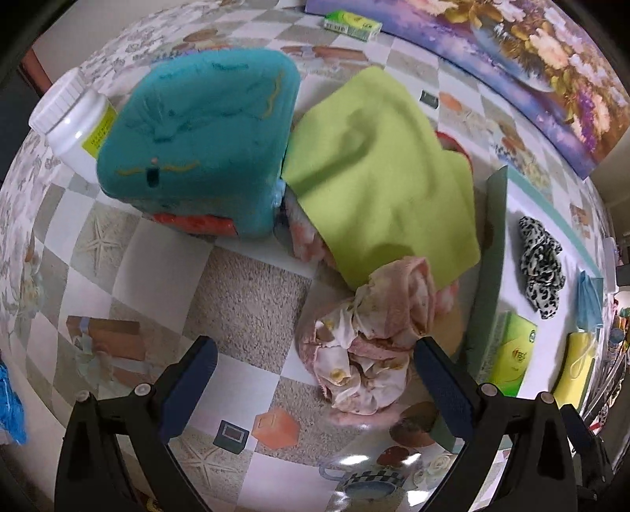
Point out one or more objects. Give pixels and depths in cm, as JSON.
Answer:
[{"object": "teal plush", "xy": [197, 142], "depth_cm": 6.3}]

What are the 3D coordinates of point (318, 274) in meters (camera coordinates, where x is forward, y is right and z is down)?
(0.148, 0.003, 0.002)

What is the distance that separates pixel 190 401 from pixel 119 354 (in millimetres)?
106

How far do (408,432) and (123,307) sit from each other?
0.225 metres

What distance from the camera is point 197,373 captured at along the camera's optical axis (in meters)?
0.085

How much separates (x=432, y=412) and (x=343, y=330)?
10.7 centimetres

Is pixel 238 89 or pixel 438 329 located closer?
pixel 238 89

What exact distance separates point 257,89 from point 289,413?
0.554ft

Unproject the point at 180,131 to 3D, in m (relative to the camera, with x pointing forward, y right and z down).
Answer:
(0.062, -0.045, -0.047)

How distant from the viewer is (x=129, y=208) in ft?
0.465

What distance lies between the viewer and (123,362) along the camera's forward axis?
12.5 cm

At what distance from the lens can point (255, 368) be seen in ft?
0.446

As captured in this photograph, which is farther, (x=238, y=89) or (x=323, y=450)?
(x=323, y=450)

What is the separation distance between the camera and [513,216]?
0.559 ft

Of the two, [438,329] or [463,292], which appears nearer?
[438,329]

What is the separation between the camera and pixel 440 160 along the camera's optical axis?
111mm

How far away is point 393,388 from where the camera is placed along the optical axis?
0.119 m

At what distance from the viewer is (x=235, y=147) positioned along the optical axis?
0.065m
